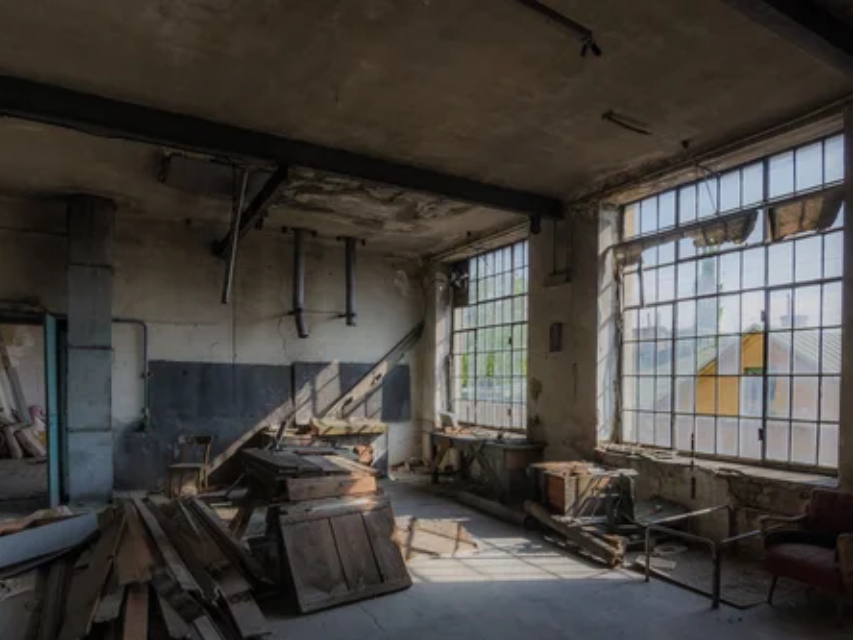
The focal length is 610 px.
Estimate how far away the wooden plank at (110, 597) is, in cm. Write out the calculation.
Edges: (116, 578), (102, 623)
Real span ≈ 26.6 cm
Span in pixels = √((116 - 102)² + (623 - 578)²) = 47 px
Depth = focal length × real span / span in pixels = 610 × 26.6 / 47 = 345.2 cm
